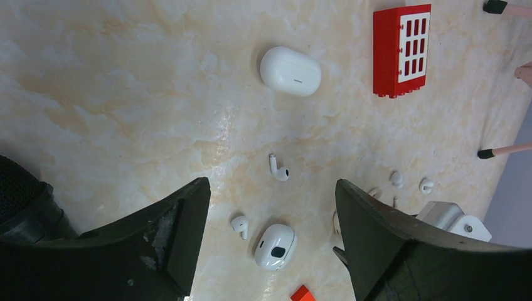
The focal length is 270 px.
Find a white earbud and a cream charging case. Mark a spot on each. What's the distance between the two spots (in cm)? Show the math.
White earbud: at (280, 172), depth ≈ 29.0 cm
Cream charging case: at (290, 71), depth ≈ 24.7 cm
Difference across the image ≈ 9.6 cm
Depth difference = 29.0 - 24.7 = 4.3 cm
Straight-line distance = √(difference across the image² + depth difference²) = √(9.6² + 4.3²) = 10.5 cm
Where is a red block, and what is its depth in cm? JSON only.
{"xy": [401, 22], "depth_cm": 29.5}
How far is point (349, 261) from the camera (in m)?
0.12
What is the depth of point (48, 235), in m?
0.17
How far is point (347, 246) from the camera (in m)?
0.12
